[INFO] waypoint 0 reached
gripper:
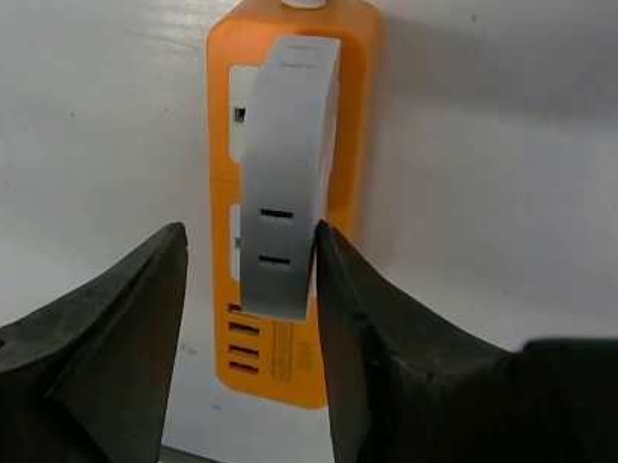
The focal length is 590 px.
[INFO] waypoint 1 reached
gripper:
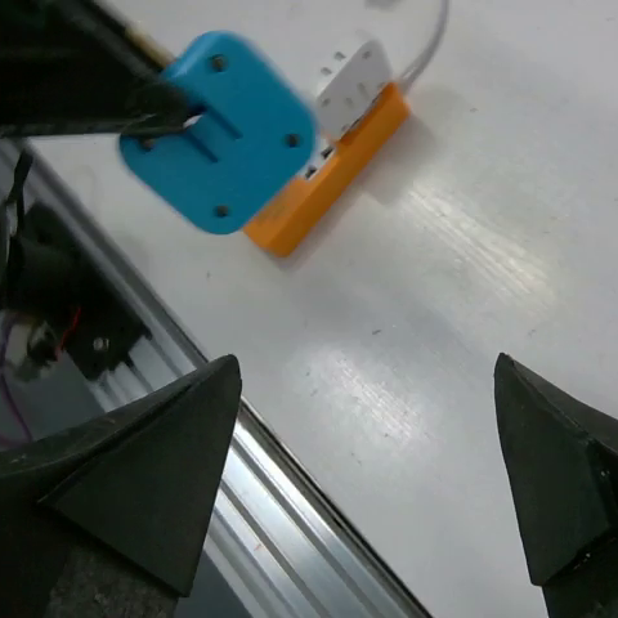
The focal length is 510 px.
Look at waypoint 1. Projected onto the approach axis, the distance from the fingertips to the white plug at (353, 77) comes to twenty-four centimetres.
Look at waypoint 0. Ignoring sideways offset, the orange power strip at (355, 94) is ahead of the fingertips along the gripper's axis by four centimetres.
